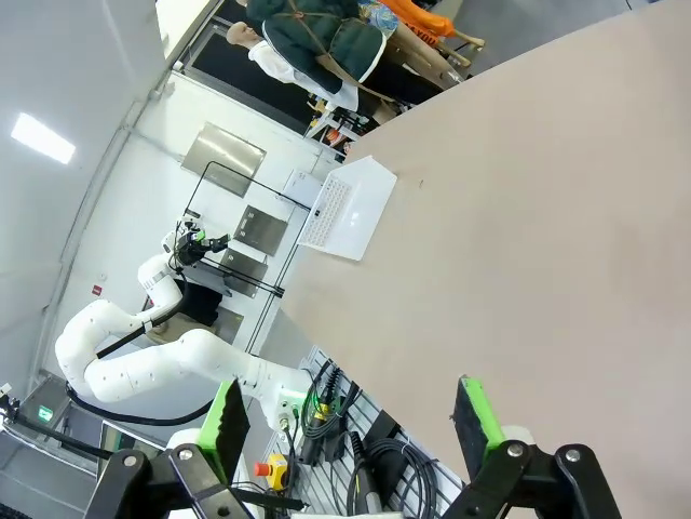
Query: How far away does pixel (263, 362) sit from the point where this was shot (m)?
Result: 1.023 metres
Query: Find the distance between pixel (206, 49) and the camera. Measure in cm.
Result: 387.5 centimetres
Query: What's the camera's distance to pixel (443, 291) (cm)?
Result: 50.0 centimetres
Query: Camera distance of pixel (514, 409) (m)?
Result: 0.323 metres
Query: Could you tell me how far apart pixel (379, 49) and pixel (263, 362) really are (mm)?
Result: 1733 millimetres
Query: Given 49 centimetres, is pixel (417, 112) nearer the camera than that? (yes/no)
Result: no
